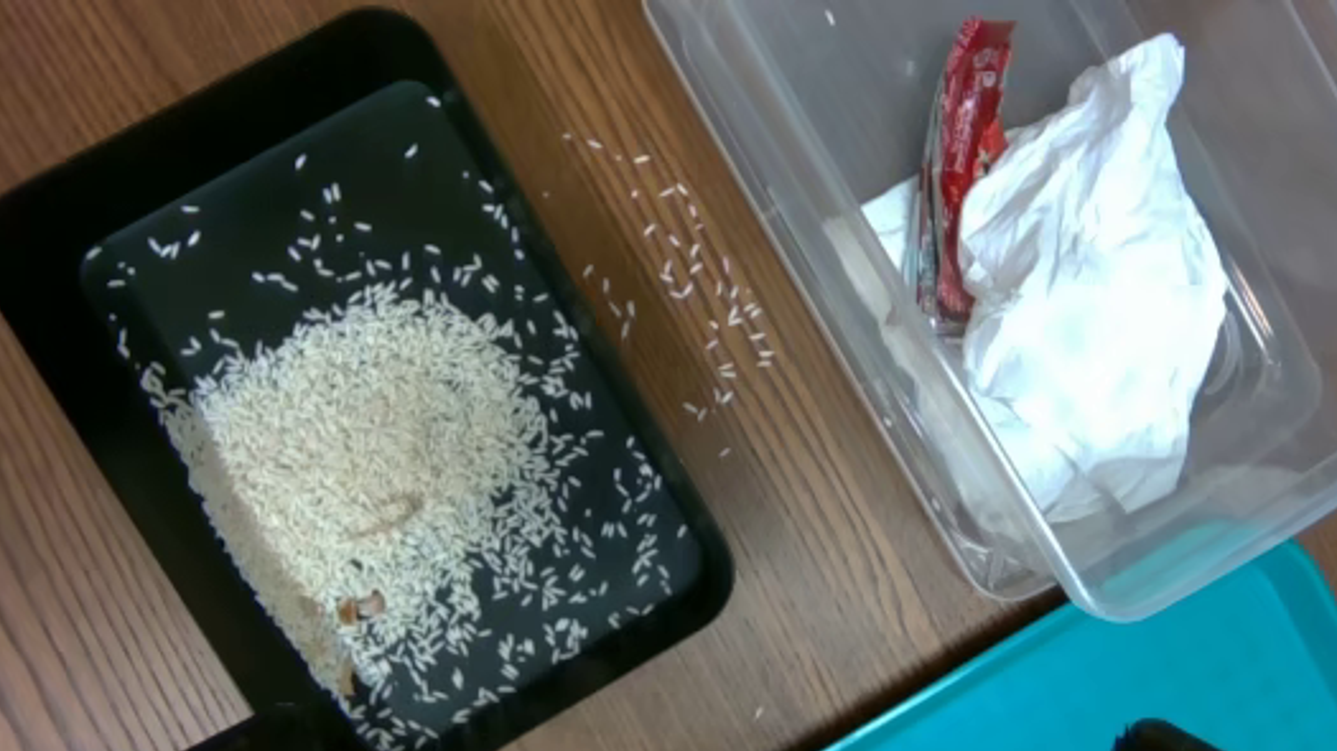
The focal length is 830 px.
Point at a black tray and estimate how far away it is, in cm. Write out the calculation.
Position in the image: (319, 100)
Edge pixels: (175, 107), (538, 720)
Size in the image = √((538 − 175)² + (720 − 107)²) = 712 px
Real size ≈ 28.6 cm
Depth = focal length × real size ÷ size in the image = 830 × 28.6 ÷ 712 = 33.3 cm
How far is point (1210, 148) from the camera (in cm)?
36.3
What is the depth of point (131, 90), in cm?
32.9
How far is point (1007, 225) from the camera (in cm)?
33.2
